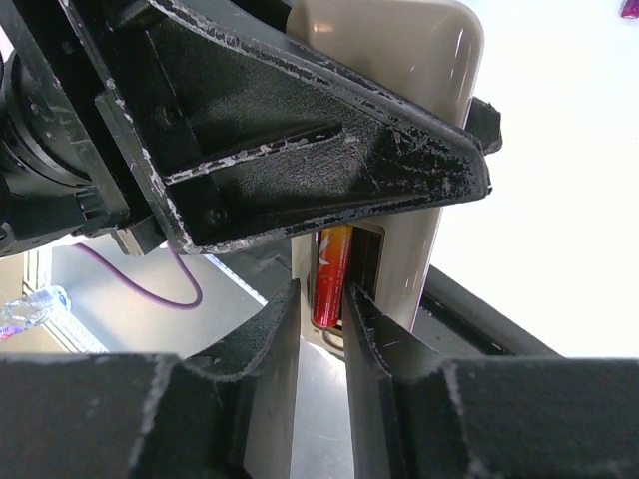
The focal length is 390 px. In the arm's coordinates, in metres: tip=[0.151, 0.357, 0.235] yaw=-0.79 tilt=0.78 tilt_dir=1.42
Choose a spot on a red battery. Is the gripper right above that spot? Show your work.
Red battery: at (333, 239)
Spot straight below the gripper: (320, 286)
Gap right in the image ~ 0.014 m
Gap up in the image ~ 0.024 m
Image right, in the arm's axes = (cos(yaw), sin(yaw)) = (cos(-0.79), sin(-0.79)) = (0.704, -0.710)
Image up, in the arm's axes = (-sin(yaw), cos(yaw)) = (0.710, 0.704)
Move = gap right * image right + gap up * image up = 0.014 * (0.704, -0.710) + 0.024 * (0.710, 0.704) = (0.027, 0.007) m
New position = tip + move = (0.151, 0.357) + (0.027, 0.007) = (0.178, 0.364) m
Distance to move = sqrt(0.027**2 + 0.007**2) = 0.028 m
Lined up (within 0.02 m)? 0.028 >= 0.02, so no
